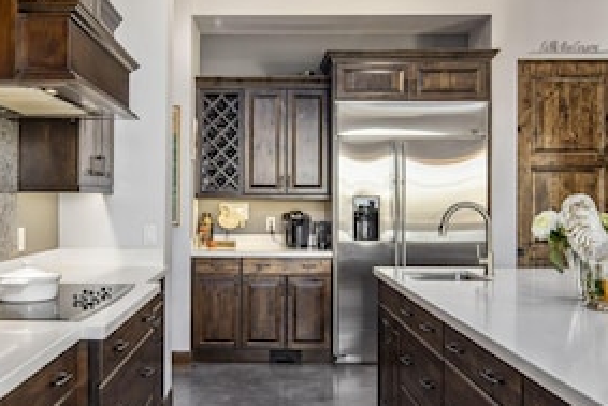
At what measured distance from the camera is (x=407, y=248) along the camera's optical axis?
18.0ft

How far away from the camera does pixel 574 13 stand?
5.89 meters

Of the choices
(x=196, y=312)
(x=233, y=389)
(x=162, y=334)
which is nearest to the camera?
(x=162, y=334)

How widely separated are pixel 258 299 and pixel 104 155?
232 cm

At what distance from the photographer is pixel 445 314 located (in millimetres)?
2456

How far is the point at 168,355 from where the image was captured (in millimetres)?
4265

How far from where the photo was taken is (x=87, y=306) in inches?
95.0

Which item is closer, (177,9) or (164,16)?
(164,16)

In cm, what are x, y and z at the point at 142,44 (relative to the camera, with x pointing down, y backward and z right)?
(-97, -409, -99)

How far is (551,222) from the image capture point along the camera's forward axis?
8.88ft

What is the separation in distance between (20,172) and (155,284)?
0.83 meters

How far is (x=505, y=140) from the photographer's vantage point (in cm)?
582

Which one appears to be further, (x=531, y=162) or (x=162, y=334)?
(x=531, y=162)

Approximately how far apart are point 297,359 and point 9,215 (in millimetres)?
3161

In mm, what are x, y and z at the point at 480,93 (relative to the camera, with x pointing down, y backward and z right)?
(-883, -5644, 1399)

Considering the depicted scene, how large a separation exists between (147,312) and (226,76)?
364 centimetres

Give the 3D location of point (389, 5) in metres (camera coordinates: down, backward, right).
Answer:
(-1.66, -5.82, 0.70)

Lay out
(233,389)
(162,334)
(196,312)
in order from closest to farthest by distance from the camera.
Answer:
(162,334), (233,389), (196,312)

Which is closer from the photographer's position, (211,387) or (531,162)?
(211,387)

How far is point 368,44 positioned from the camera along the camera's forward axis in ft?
21.5

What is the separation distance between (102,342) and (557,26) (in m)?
5.03

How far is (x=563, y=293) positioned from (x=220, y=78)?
370 cm

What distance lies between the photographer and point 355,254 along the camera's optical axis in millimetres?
5536
